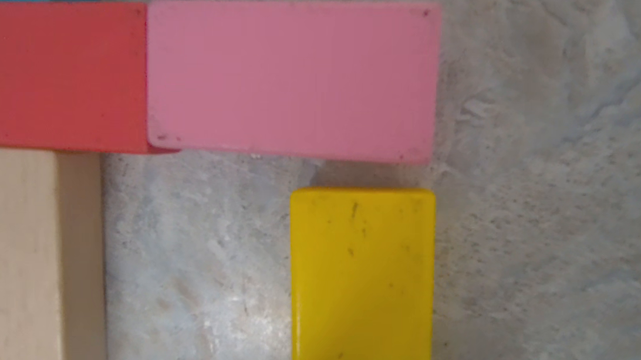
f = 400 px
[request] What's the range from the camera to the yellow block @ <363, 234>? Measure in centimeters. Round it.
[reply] About 8 centimeters.
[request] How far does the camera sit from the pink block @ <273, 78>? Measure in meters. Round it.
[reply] About 0.08 meters.
